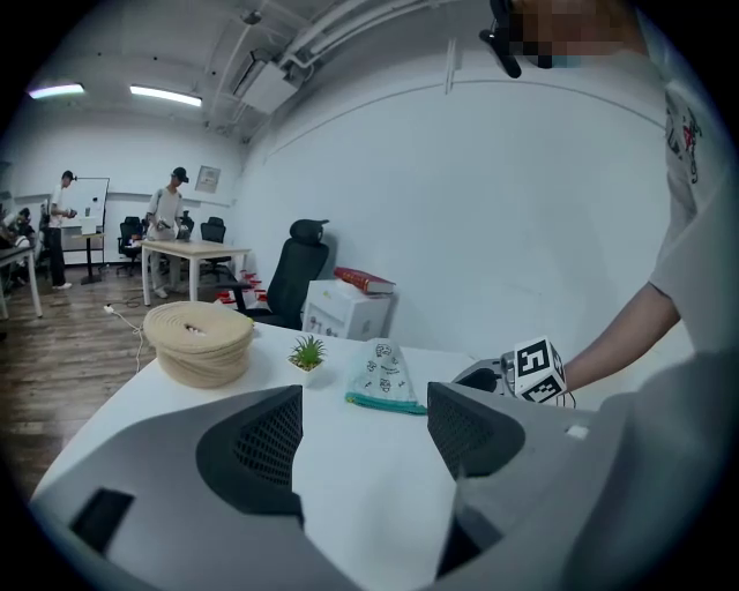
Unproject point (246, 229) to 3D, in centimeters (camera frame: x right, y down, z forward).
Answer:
(-198.4, -110.0, 238.1)

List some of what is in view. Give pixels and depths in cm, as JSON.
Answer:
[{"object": "pouch", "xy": [380, 375], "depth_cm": 34.3}]

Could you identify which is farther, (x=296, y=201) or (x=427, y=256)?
(x=296, y=201)

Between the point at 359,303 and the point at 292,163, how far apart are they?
6.143 feet

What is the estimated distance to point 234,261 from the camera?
2.852m

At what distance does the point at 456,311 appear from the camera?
2.297 feet

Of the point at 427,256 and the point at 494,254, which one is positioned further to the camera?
the point at 427,256

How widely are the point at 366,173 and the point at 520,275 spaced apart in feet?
3.255

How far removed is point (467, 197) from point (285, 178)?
187.3 centimetres

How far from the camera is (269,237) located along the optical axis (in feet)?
5.935

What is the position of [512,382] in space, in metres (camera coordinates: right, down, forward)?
(0.228, 0.137, 0.217)

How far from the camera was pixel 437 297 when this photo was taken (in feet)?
2.462

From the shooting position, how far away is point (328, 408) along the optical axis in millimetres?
265

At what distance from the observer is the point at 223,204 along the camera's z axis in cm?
306.4

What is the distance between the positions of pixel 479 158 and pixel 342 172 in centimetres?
88.4

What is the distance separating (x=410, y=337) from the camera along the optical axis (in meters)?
0.836

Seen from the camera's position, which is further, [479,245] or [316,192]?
[316,192]

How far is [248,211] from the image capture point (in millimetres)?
2352
